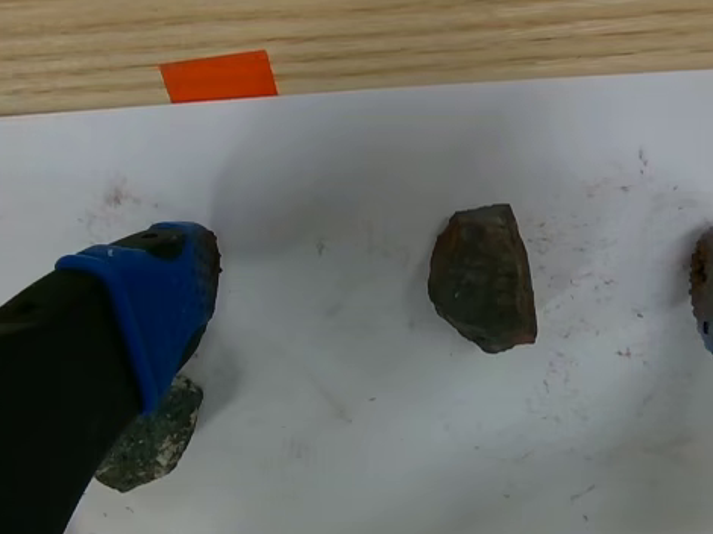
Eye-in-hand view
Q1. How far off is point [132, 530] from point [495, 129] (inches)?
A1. 5.5in

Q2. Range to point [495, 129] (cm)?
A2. 10.6cm

